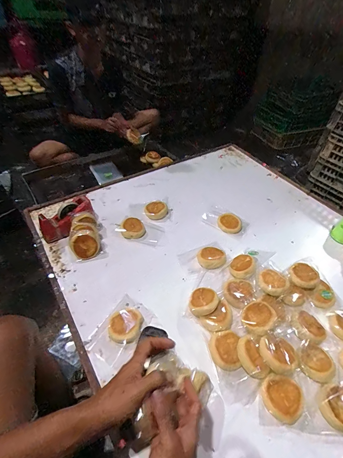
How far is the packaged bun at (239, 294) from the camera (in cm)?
79.0
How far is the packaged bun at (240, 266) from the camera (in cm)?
86.5
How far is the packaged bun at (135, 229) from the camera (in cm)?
97.6
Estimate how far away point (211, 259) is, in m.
0.876
